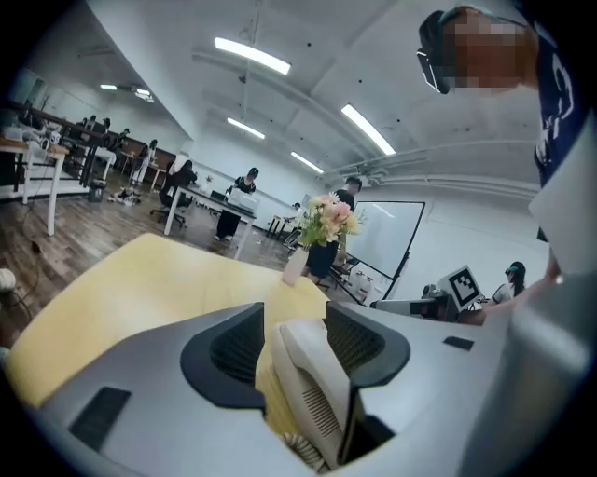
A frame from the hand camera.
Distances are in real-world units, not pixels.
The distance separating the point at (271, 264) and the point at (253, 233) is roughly 224 centimeters.
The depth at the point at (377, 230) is 179 centimeters.
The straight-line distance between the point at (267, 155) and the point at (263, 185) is 133 centimeters.
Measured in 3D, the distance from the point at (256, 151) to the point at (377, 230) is 564 centimeters.
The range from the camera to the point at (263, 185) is 580 centimeters.
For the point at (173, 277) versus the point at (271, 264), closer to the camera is the point at (173, 277).
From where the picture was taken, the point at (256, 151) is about 523 centimeters away.
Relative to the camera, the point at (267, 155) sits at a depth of 541 centimeters.
